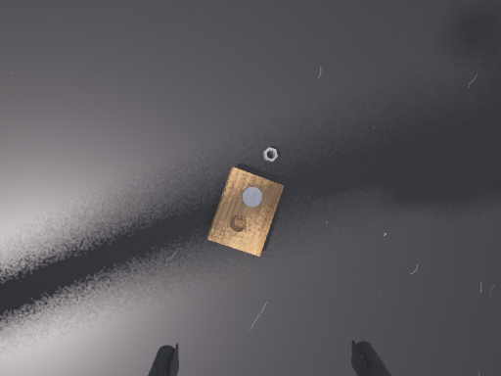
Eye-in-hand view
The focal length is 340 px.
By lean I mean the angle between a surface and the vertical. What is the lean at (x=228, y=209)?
90°.
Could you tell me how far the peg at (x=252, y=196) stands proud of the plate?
0.009 metres.
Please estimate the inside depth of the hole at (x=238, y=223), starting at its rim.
0.008 metres.
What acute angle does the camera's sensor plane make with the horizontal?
11°.
